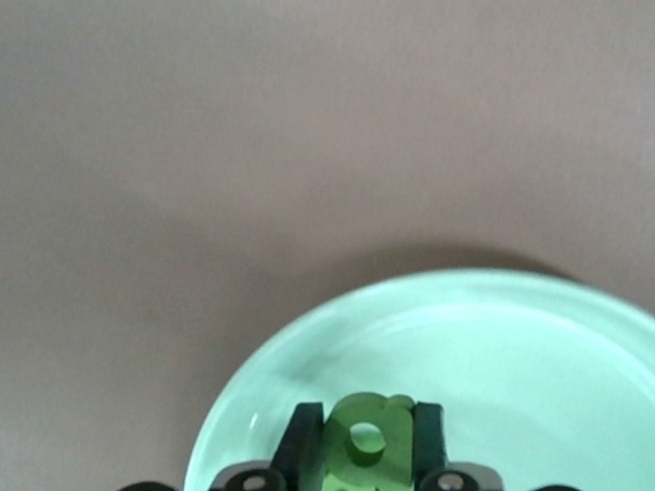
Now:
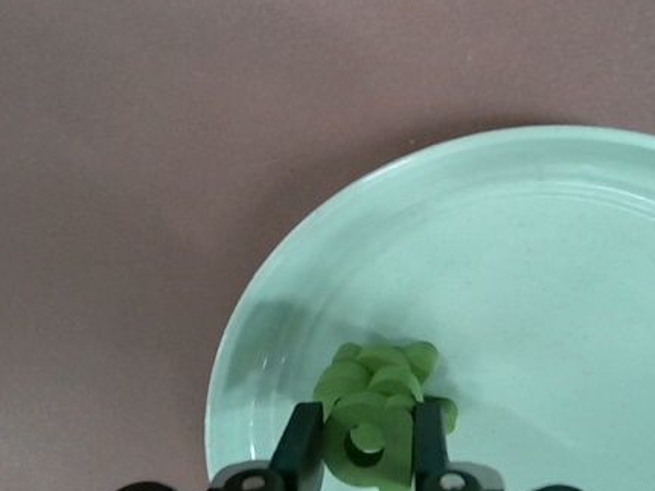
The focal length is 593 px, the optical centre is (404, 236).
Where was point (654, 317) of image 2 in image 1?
[577, 420]
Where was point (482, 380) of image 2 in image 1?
hidden
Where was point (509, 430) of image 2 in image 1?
out of view
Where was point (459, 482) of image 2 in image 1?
on the gripper
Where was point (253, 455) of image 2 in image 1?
out of view
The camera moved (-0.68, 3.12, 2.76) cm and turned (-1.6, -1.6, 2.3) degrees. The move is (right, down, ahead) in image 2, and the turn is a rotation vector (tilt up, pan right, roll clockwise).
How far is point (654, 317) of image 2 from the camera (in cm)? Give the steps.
Same point in image 1: (577, 420)
Lens distortion: small
With the camera's turn undone = (577, 420) rotated by (1.6, 1.6, -2.3) degrees = (601, 396)
Disparity in y = 396 - 317 = 79 px
Pixels from centre = 396 - 236 = 160 px
Depth = (focal length × move down - pixels from centre × move ahead) / disparity = (593 × 3.12 - 160 × 2.76) / 79 = (1850.16 - 441.6) / 79 = 1408.56 / 79 = 17.8 cm
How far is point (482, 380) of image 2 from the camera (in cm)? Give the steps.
Same point in image 1: hidden, so can't triangulate
Estimated depth ≈ 18.7 cm
